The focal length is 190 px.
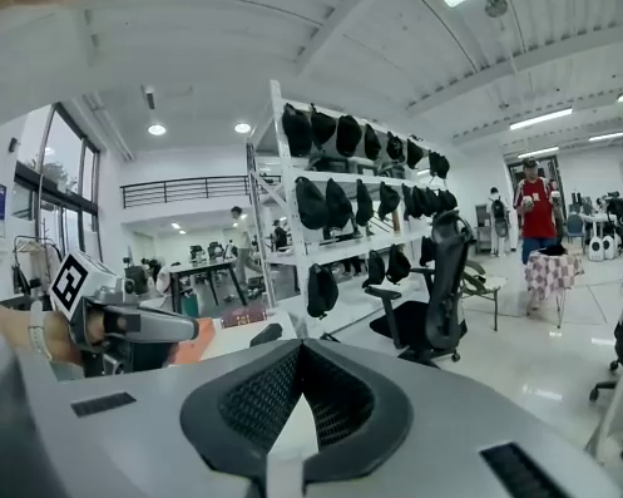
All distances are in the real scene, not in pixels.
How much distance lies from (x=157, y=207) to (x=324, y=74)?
5.47 metres

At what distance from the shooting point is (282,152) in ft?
2.79

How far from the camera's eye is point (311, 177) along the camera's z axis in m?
0.91

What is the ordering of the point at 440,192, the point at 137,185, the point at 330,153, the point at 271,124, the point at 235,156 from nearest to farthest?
the point at 271,124, the point at 330,153, the point at 440,192, the point at 137,185, the point at 235,156

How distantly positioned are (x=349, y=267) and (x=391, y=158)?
2399 millimetres

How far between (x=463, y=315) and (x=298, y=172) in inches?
49.05

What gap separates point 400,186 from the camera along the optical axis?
4.293 feet

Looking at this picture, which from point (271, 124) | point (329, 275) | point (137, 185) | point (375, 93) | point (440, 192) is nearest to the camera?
point (329, 275)

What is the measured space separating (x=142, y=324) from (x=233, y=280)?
1.83 m

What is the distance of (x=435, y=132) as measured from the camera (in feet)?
10.61

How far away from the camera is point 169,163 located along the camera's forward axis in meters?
4.49

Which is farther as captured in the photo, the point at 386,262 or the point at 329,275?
the point at 386,262

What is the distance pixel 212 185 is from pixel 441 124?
20.943 feet

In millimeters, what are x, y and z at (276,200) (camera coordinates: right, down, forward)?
(-190, -265, 993)

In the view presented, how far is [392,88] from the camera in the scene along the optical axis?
2000 mm

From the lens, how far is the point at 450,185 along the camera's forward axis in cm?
465.6

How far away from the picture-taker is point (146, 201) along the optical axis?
427.9 centimetres

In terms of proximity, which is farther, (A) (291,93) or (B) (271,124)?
(A) (291,93)

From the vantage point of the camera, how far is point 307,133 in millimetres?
847

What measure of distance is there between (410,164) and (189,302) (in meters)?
3.05

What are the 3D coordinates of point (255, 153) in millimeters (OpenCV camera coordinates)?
(-441, -745, 1346)

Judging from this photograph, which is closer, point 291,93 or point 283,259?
point 283,259

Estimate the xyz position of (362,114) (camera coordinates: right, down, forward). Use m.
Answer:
(0.832, -2.151, 2.589)
